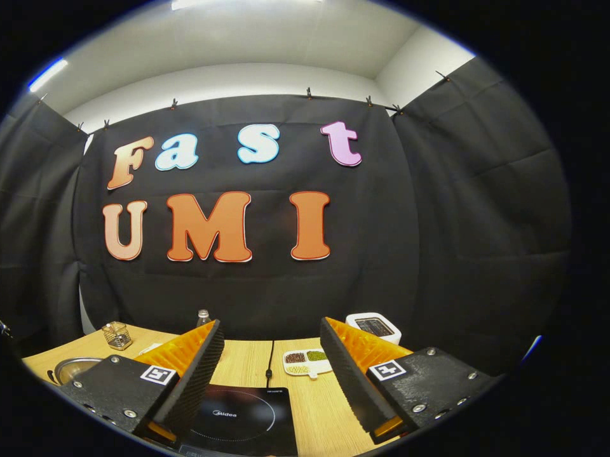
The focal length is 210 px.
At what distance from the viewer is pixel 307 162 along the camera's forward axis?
812 millimetres

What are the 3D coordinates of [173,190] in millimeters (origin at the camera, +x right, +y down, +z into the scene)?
(-529, -197, 727)

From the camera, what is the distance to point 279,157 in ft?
2.627

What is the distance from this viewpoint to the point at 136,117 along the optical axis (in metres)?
0.712

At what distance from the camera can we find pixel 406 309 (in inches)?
32.17

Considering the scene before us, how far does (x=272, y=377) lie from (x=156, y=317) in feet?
2.011

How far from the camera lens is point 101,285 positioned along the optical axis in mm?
603

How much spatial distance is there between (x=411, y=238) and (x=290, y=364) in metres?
0.742

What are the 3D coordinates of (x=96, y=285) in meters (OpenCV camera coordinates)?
(-0.992, 0.291, 0.590)

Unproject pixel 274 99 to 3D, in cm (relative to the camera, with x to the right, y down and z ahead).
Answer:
(-10.3, -72.8, 84.4)

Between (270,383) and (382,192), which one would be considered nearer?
(270,383)

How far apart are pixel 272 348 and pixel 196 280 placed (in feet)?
1.377

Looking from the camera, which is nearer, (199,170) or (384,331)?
(384,331)

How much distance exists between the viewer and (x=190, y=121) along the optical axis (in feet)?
2.529

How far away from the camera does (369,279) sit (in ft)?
2.631

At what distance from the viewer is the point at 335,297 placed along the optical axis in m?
0.775

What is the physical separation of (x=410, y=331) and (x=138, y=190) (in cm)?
147.5

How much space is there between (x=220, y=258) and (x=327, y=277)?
0.414 m

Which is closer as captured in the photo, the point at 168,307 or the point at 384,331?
the point at 384,331

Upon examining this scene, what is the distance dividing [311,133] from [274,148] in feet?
0.616

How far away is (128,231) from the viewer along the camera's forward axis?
26.59 inches
